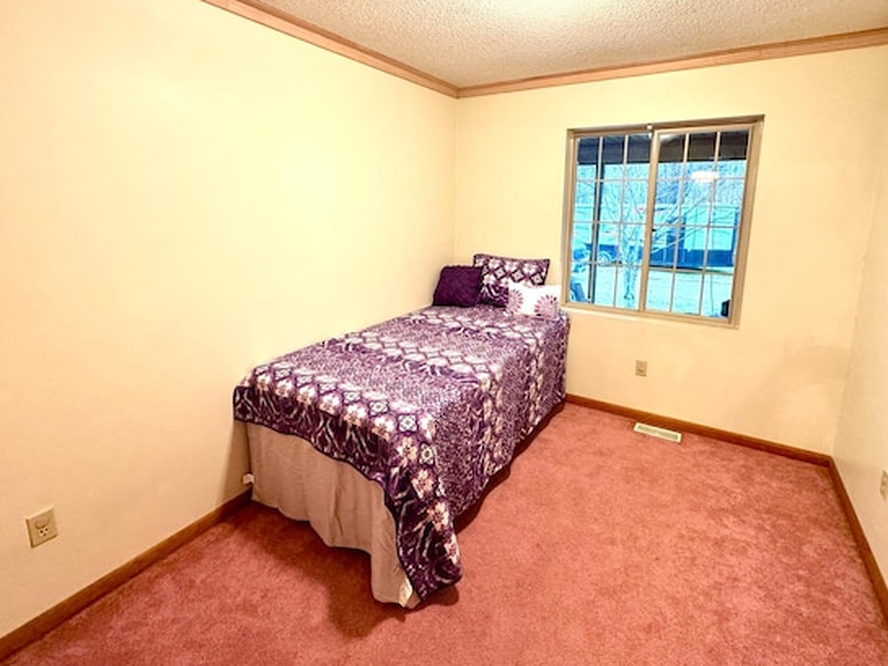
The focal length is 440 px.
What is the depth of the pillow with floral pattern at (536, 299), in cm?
300.6
